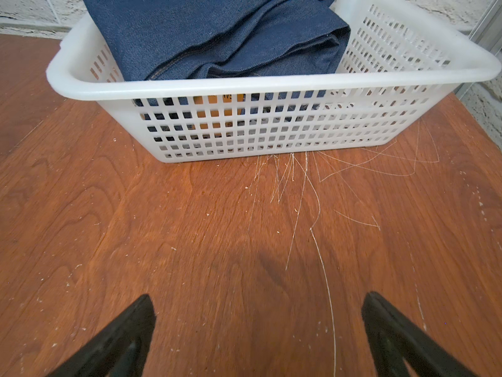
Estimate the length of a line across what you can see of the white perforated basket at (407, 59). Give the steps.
Actual size ≈ 31.6 cm
Opposite edges: (58, 92), (500, 67)
Size in pixels = √((500 − 58)² + (92 − 67)²) = 443 px
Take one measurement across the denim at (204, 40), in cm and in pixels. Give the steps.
Actual size ≈ 25.5 cm
Opposite edges: (105, 40), (348, 40)
Size in pixels = 348 − 105 = 243 px
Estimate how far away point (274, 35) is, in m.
0.229
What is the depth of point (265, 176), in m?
0.232
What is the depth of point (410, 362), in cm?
6.8
